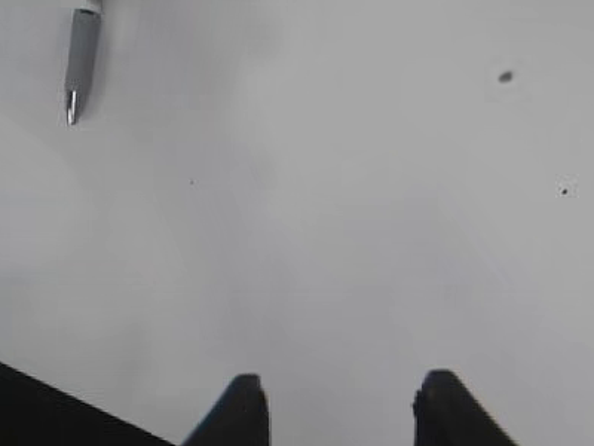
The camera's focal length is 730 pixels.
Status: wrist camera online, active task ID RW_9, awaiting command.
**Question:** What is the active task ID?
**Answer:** RW_9

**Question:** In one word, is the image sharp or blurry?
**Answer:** Blurry

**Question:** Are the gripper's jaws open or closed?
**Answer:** Open

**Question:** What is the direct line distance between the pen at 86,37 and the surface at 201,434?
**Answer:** 12.3 inches.

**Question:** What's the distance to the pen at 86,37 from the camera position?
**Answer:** 14.5 inches.

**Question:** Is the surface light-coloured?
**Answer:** Yes, it is.

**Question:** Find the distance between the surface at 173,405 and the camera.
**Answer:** 14.5 inches.

